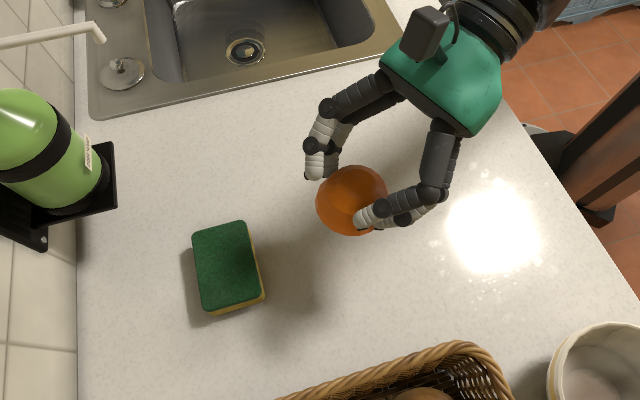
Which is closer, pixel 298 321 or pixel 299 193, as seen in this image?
pixel 298 321

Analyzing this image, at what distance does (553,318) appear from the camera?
0.418 meters

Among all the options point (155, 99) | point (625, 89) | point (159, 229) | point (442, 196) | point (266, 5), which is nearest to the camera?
point (442, 196)

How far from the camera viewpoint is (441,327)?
0.414 meters

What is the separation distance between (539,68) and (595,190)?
857mm

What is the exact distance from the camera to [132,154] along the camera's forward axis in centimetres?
51.8

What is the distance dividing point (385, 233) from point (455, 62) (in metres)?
0.250

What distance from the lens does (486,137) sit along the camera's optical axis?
20.75 inches

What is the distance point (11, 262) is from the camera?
1.130 feet

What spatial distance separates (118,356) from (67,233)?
161 mm

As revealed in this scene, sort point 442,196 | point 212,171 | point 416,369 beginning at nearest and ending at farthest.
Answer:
point 442,196, point 416,369, point 212,171

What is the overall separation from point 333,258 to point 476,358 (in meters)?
0.183

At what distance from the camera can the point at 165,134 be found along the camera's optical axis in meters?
0.533

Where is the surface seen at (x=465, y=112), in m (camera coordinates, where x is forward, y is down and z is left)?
(0.256, -0.060, -0.100)

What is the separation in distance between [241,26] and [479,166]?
2.152 ft

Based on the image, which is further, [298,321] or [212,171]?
[212,171]

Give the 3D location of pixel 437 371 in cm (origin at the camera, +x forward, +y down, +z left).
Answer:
(39.1, 18.0, -12.3)

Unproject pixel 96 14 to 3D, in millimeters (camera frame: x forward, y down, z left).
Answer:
(642, -320, 385)

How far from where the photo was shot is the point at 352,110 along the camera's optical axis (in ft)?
0.998

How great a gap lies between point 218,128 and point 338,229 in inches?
11.38

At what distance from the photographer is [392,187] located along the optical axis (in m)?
0.493

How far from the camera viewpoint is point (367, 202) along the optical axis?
324 millimetres

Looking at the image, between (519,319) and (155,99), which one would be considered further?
(155,99)
